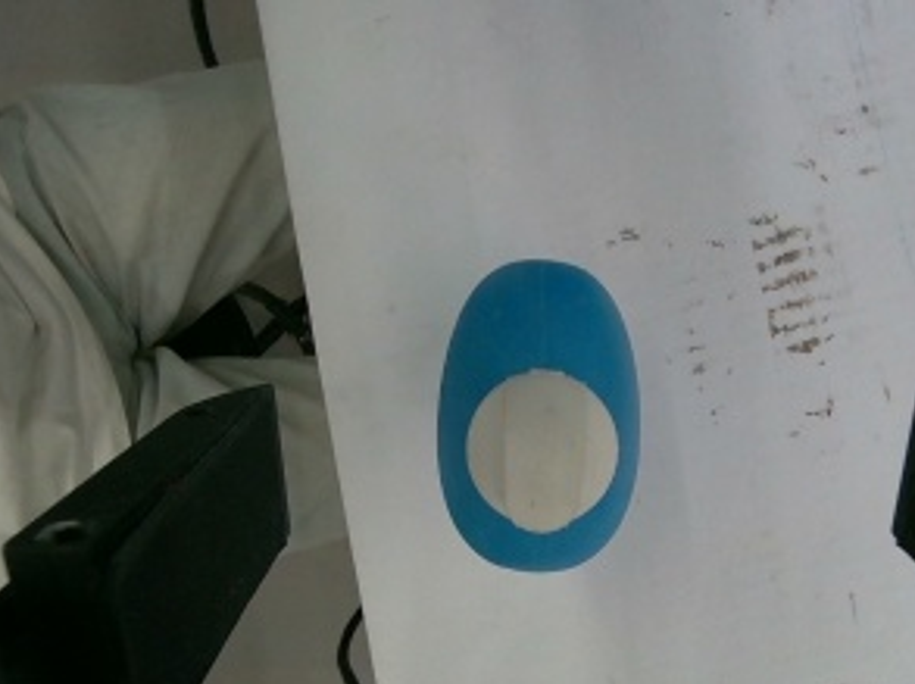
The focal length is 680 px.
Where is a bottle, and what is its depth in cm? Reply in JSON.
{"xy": [538, 432], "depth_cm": 14.0}
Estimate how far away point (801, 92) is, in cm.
34.1
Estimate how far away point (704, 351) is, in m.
0.336
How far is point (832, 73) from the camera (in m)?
0.341
